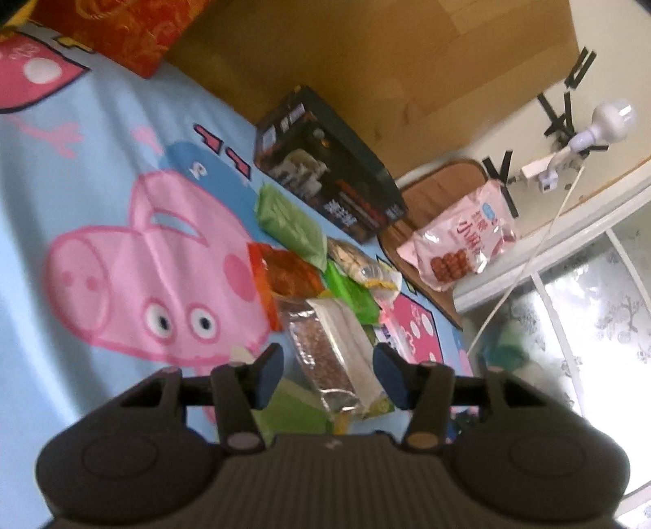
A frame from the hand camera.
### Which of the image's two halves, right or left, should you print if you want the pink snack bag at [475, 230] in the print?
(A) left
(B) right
B

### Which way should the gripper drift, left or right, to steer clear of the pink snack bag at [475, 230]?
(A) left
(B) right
A

